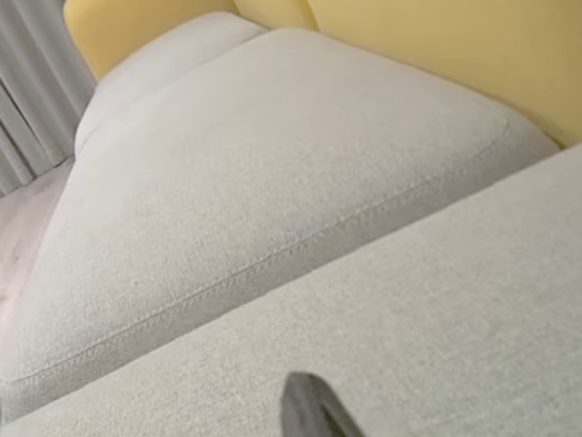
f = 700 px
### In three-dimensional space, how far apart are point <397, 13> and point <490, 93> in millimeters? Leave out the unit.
264

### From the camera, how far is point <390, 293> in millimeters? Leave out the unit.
385

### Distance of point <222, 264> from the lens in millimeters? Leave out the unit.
622

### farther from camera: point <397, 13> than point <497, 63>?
Yes.

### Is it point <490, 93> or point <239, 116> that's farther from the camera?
point <239, 116>

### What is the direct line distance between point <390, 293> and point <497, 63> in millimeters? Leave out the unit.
413

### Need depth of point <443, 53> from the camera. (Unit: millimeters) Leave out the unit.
860

